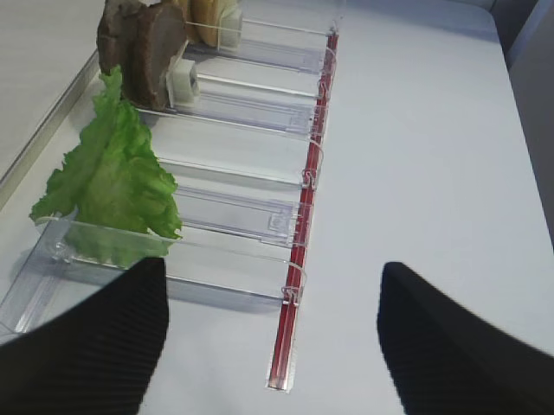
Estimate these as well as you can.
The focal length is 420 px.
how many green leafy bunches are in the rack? just one
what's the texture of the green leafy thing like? ruffled and crinkly
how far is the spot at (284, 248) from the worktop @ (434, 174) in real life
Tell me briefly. Just about 15.8 centimeters.
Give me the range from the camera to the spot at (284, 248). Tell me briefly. Looks like 32.5 centimeters.
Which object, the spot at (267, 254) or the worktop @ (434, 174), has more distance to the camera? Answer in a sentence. The farther one is the worktop @ (434, 174).
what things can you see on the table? a clear rack, lettuce, brown patties and bun-like pieces
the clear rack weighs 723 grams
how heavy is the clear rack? the clear rack weighs 723 grams.
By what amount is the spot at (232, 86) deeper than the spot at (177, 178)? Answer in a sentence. My estimate is 7.6 centimeters.
